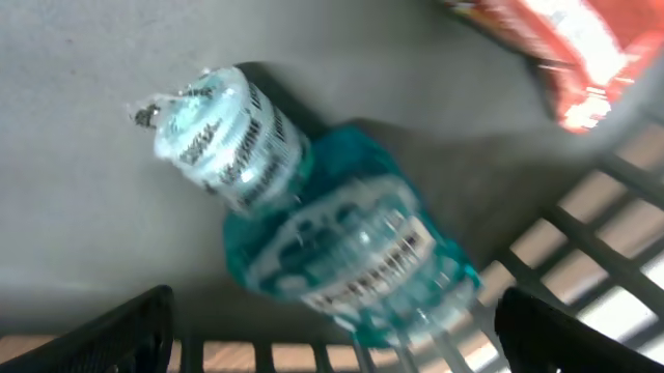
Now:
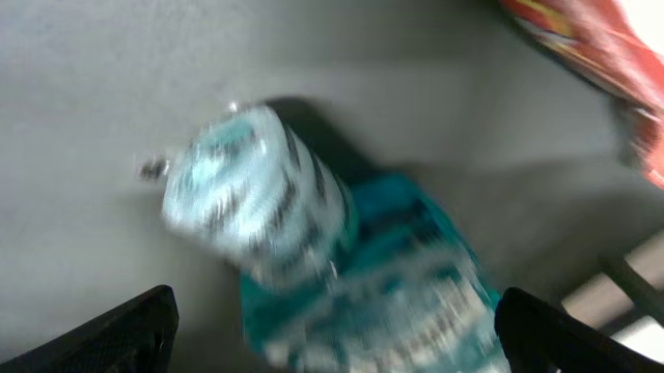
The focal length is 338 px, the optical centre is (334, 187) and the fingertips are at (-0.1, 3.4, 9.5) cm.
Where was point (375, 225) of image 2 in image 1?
[329, 166]
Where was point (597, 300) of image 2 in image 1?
[537, 242]
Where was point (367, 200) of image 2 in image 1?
[323, 148]
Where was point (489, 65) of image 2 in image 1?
[422, 37]
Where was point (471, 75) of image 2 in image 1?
[406, 45]
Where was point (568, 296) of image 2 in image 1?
[514, 242]
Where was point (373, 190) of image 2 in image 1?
[328, 141]
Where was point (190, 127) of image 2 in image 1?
[171, 88]
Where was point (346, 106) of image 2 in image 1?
[301, 71]
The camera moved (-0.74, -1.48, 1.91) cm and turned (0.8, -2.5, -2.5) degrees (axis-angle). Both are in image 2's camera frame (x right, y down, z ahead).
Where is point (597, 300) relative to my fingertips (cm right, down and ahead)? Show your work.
In image 1: (537, 242)
Lens distortion: small
With the camera's turn undone = (537, 242) rotated by (-0.8, 2.5, 2.5) degrees = (555, 258)
Parallax in x = 555 − 597 = -42 px
Pixels from centre = 555 − 334 = 221 px
Depth = (focal length × move right − pixels from centre × move ahead) / parallax = (338 × (-0.74) − 221 × 1.91) / (-42) = (-250.12 − 422.11) / (-42) = -672.23 / (-42) = 16.0 cm
Right of the camera ≈ 12.6 cm
Down from the camera ≈ 5.5 cm
From the fingertips = (right, down, depth) − fingertips = (12.6, 5.5, 16.0) − (-0.1, 3.4, 9.5) = (12.7, 2.1, 6.5) cm
Between the fingers? no
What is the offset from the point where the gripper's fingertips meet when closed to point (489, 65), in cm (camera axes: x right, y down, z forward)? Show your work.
In image 1: (422, 37)
Lens distortion: small
With the camera's turn undone = (422, 37) rotated by (-0.8, 2.5, 2.5) degrees = (444, 45)
Parallax in x = 444 − 489 = -45 px
Pixels from centre = 444 − 334 = 110 px
Depth = (focal length × move right − pixels from centre × move ahead) / parallax = (338 × (-0.74) − 110 × 1.91) / (-45) = (-250.12 − 210.1) / (-45) = -460.22 / (-45) = 10.2 cm
Right of the camera = (x − centre x) × depth / focal length = (489 − 334) × 10.2 / 338 = 4.7 cm
Down from the camera = (y − centre y) × depth / focal length = (65 − 187) × 10.2 / 338 = -3.7 cm
From the fingertips = (right, down, depth) − fingertips = (4.7, -3.7, 10.2) − (-0.1, 3.4, 9.5) = (4.8, -7.1, 0.7) cm
Between the fingers? no
